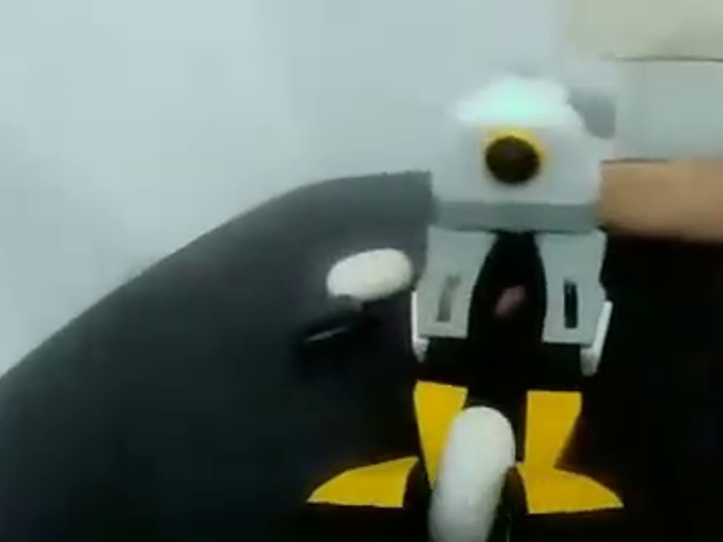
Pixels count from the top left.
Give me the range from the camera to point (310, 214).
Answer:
Point (310, 214) sits about 24in away.
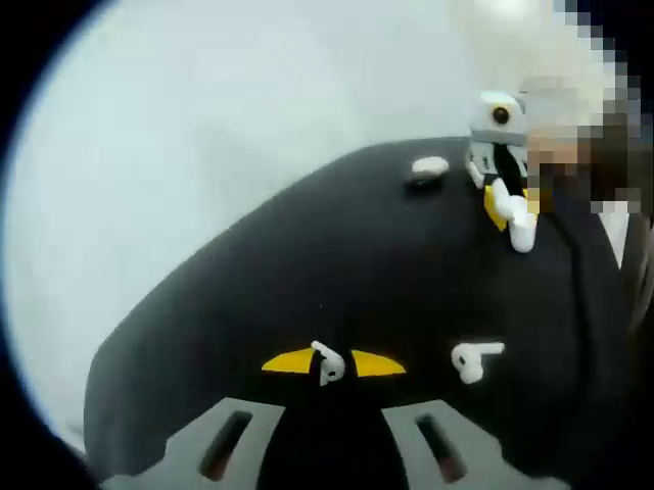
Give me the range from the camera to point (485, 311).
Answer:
Point (485, 311) sits about 4in away.
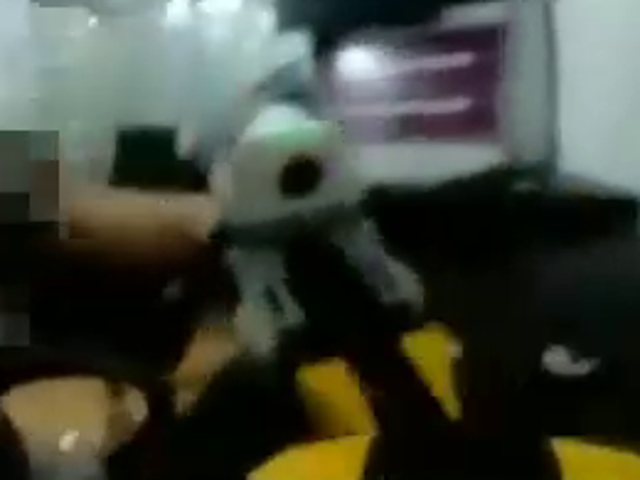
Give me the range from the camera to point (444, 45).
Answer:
Point (444, 45) sits about 33in away.
